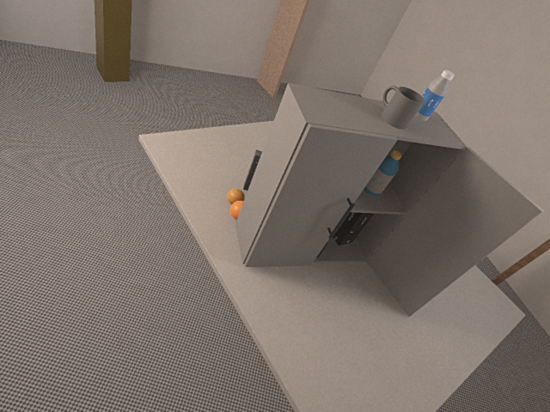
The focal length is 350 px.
1. The mug at pixel 401,106 — depth?
about 888 millimeters
2. Is the bottle at pixel 383,174 more in the foreground than point 318,257? True or false?
true
3. What distance is point 290,163 from the camera at?
about 877 millimeters
4. Depth-wise, which is further back, point 230,286 or point 166,318?
point 166,318
